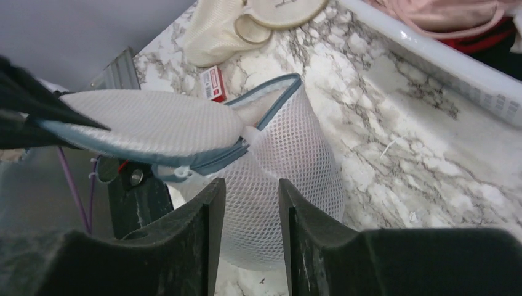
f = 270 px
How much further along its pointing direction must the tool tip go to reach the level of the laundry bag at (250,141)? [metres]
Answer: 0.06 m
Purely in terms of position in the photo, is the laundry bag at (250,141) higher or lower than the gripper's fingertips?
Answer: higher
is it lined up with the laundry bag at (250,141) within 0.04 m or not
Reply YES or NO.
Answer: YES
